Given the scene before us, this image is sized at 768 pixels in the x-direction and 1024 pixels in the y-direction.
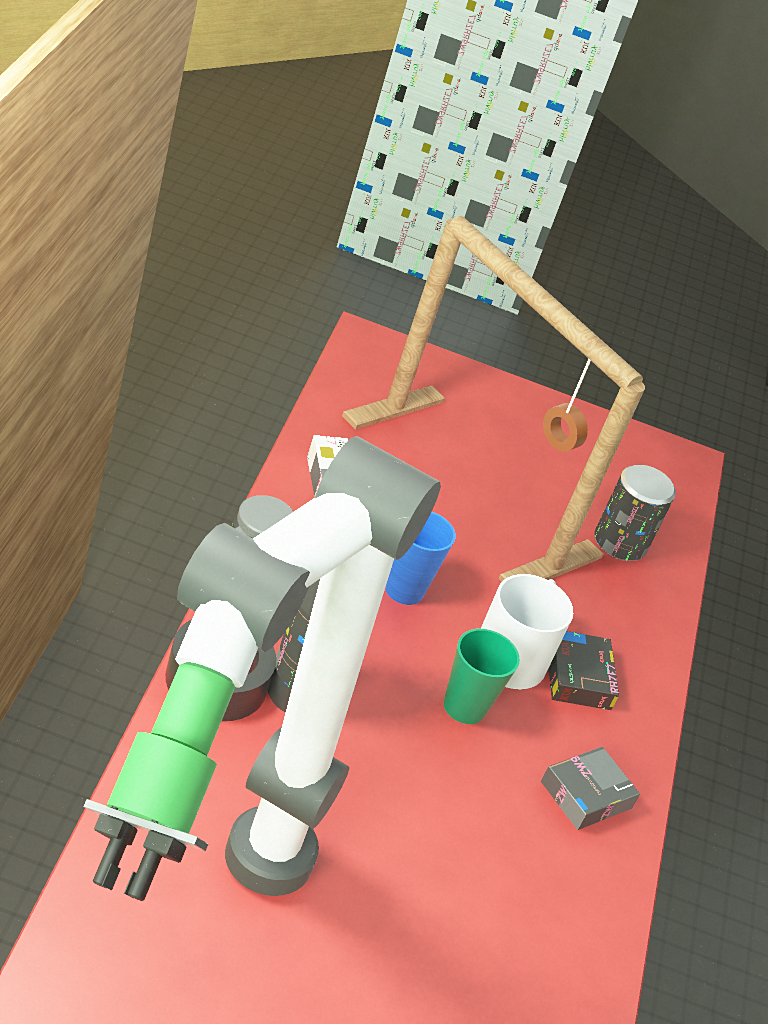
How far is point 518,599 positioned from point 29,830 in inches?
38.51

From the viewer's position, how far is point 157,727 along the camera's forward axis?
1.207m

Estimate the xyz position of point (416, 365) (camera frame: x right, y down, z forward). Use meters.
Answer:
(0.043, -0.195, 2.235)

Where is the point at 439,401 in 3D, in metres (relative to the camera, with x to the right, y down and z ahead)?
(0.077, -0.153, 2.329)

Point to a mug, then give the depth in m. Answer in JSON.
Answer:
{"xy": [535, 612], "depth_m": 2.000}

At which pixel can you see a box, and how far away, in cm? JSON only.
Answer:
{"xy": [584, 671], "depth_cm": 197.6}

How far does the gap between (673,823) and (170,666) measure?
1367 millimetres

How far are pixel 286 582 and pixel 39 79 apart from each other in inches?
29.09

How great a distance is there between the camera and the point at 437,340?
3.796 metres

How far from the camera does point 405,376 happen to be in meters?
2.243

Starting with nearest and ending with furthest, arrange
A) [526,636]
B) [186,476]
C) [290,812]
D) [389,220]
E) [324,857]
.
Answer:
[290,812]
[324,857]
[526,636]
[186,476]
[389,220]

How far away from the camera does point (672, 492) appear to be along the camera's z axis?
214.0 centimetres

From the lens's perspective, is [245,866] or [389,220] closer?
[245,866]

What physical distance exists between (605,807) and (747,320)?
2.602 meters

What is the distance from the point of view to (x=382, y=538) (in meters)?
1.274

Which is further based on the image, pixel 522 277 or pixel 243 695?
pixel 522 277

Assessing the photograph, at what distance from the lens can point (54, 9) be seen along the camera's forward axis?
13.223 feet

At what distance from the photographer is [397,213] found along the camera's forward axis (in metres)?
3.869

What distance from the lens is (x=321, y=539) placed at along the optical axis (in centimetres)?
125.4
